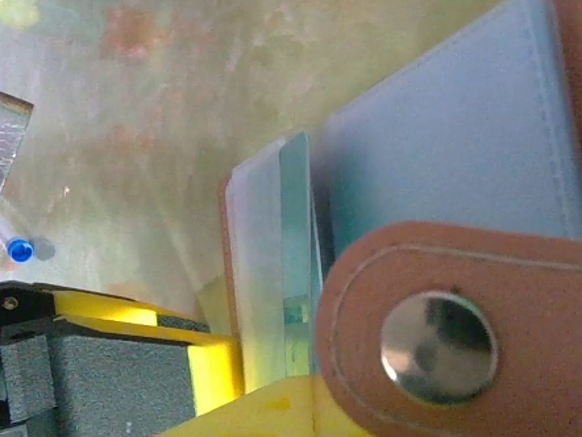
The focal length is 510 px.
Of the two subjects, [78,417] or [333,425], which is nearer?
[333,425]

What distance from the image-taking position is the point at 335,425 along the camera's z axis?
2.84 inches

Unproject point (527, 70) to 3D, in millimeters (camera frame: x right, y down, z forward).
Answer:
(37, -23, 77)

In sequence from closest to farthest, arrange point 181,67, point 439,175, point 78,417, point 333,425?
1. point 333,425
2. point 439,175
3. point 78,417
4. point 181,67

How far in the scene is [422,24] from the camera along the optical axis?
0.125 meters

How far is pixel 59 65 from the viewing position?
0.333 metres

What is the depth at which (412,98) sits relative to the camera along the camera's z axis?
98mm

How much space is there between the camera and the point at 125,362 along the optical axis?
0.138 meters

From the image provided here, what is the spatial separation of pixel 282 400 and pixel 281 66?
0.378 ft

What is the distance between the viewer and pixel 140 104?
0.800 feet

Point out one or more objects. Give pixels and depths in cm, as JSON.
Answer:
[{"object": "pink strap", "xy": [564, 331], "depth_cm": 4.2}]

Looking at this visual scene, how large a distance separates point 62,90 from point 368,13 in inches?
10.08

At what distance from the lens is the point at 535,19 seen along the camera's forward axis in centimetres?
7.7

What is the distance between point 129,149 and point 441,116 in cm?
19.5

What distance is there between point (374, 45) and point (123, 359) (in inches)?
4.23

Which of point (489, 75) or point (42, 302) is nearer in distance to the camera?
point (489, 75)

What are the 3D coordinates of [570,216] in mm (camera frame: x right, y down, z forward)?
(41, 0, 73)

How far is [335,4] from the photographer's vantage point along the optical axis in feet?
0.482
